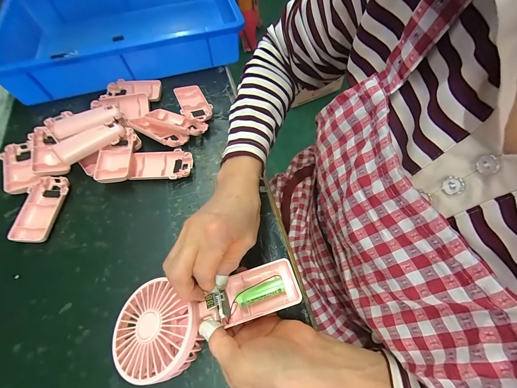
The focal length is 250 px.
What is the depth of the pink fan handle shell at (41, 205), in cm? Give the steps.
Edges: (55, 176), (24, 242)
True size ~ 10.1 cm
Size in the image = sqrt((55 - 24)**2 + (242 - 176)**2) = 73 px
Depth = focal length * true size / size in the image = 250 * 10.1 / 73 = 34.6 cm
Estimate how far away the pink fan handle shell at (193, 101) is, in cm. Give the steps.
Edges: (173, 88), (211, 118)
True size ~ 8.2 cm
Size in the image = sqrt((211 - 173)**2 + (118 - 88)**2) = 48 px
Depth = focal length * true size / size in the image = 250 * 8.2 / 48 = 42.7 cm
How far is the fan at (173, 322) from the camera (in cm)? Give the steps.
Edges: (115, 365), (289, 261)
True size ~ 19.6 cm
Size in the image = sqrt((289 - 115)**2 + (365 - 261)**2) = 203 px
Depth = focal length * true size / size in the image = 250 * 19.6 / 203 = 24.1 cm
